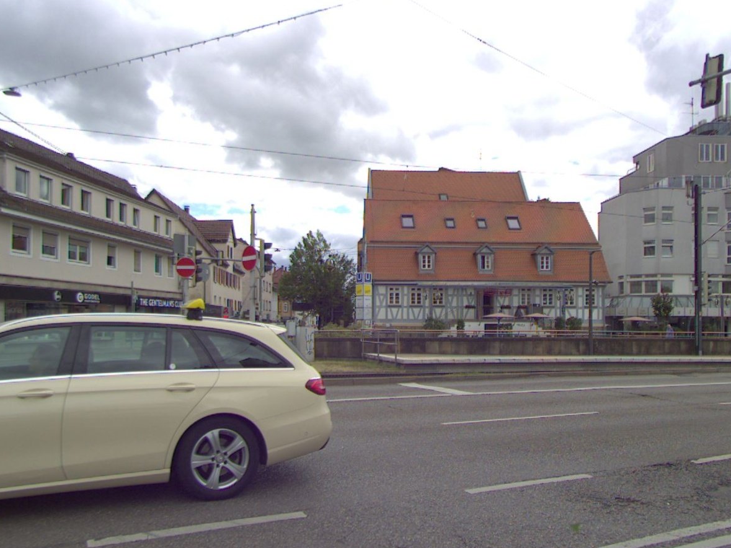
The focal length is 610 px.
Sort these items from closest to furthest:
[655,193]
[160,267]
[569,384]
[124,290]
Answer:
[569,384]
[124,290]
[160,267]
[655,193]

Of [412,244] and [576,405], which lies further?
[412,244]

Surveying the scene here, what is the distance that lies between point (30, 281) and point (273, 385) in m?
31.8

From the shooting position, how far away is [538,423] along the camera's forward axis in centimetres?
843

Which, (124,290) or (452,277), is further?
(452,277)

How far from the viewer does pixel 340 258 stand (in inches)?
2385

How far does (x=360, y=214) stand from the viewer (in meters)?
53.1

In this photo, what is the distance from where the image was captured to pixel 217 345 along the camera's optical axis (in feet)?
19.7

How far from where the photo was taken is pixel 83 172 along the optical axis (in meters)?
40.9

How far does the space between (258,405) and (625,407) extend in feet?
23.5

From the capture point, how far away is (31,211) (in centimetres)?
3133

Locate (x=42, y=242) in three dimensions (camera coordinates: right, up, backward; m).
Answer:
(-17.96, 1.67, -34.15)

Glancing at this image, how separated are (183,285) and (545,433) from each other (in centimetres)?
5303

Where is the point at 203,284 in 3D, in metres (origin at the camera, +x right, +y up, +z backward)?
(-15.16, -0.98, -57.11)

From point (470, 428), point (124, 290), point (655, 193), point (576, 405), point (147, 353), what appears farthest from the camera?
point (655, 193)

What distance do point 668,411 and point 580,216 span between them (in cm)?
4378

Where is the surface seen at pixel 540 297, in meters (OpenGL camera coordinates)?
(14.71, -1.97, -51.24)

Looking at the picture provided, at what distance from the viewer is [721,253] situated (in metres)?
55.2

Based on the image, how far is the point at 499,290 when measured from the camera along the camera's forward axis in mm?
46100

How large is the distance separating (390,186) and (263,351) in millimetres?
59439

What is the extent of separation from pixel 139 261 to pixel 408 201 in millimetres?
21860

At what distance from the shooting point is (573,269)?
1834 inches

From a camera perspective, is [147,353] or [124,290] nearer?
[147,353]
